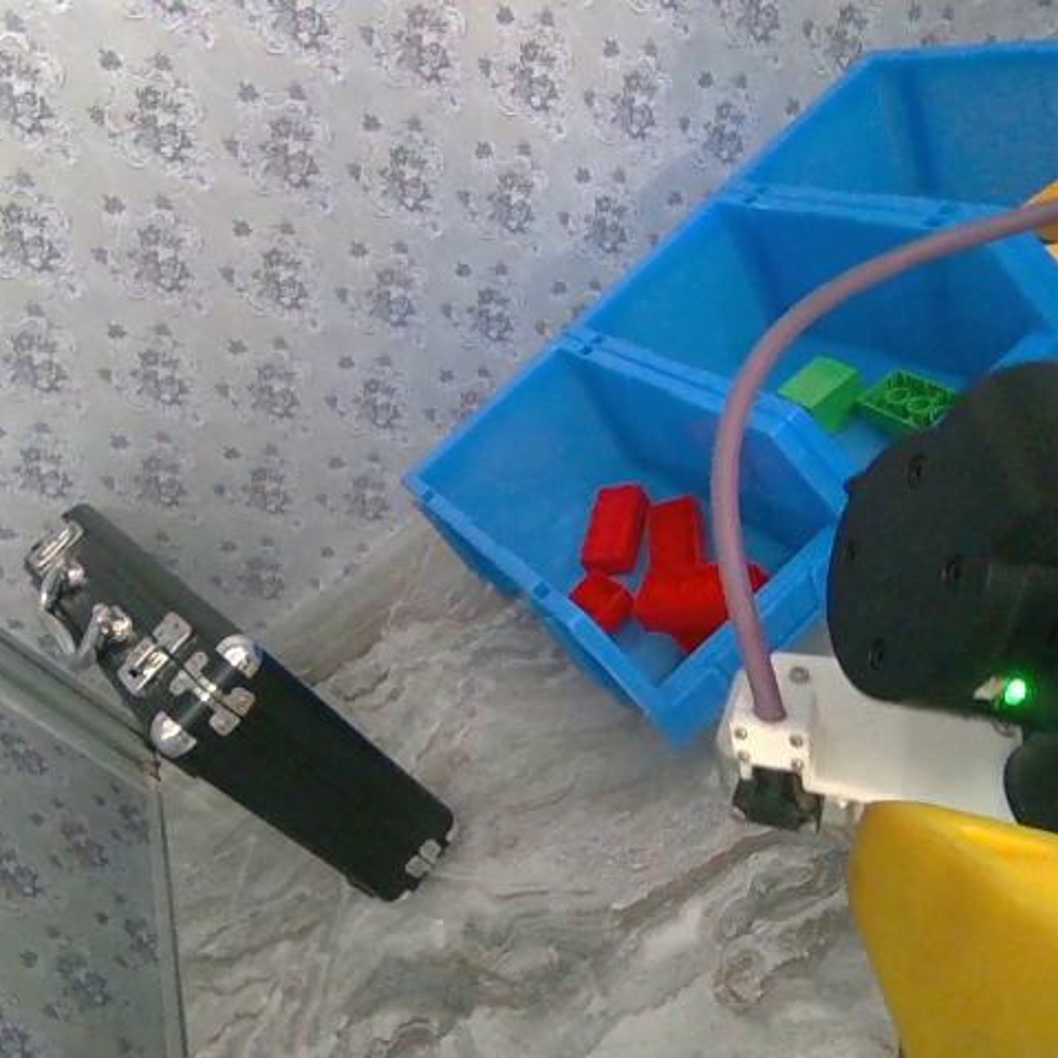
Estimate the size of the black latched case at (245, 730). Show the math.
Actual span ~ 32.7 cm
Edges: (31, 550), (420, 878)
Apparent span = sqrt((420 - 31)**2 + (878 - 550)**2) = 509 px
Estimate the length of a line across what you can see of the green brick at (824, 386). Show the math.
Actual span ~ 3.8 cm
Edges: (803, 371), (852, 408)
Apparent span = sqrt((852 - 803)**2 + (408 - 371)**2) = 61 px
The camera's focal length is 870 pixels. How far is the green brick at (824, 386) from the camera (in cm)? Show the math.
Distance from the camera = focal length * actual span / apparent span = 870 * 3.8 / 61 = 54.2 cm
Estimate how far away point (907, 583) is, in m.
0.171
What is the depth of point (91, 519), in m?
0.588
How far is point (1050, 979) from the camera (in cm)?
6.5
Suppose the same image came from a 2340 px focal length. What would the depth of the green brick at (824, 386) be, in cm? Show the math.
Distance from the camera = focal length * actual span / apparent span = 2340 * 3.8 / 61 = 145.8 cm
